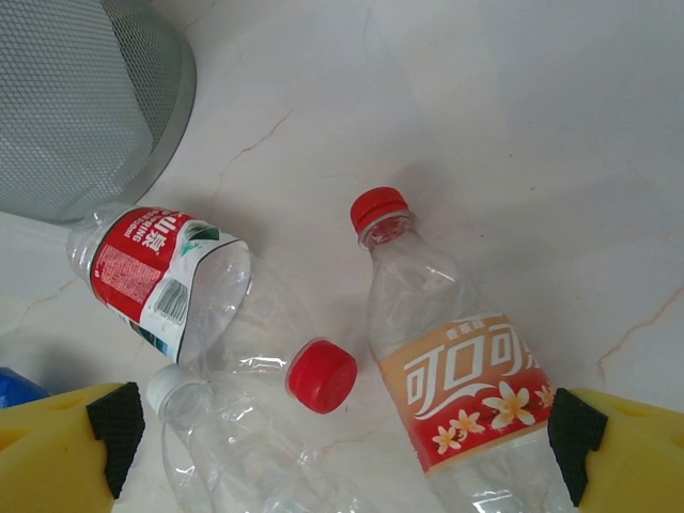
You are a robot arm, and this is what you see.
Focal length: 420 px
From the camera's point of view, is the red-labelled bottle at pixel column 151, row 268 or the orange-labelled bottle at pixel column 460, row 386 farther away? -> The red-labelled bottle is deeper.
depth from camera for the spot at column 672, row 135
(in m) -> 0.192 meters.
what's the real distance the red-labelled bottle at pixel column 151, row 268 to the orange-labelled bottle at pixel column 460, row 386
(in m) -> Roughly 0.199 meters in a straight line.
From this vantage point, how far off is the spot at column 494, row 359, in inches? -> That's 5.9 inches.
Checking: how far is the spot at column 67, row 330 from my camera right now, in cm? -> Looks like 34.6 centimeters.
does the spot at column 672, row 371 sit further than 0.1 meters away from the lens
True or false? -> True.
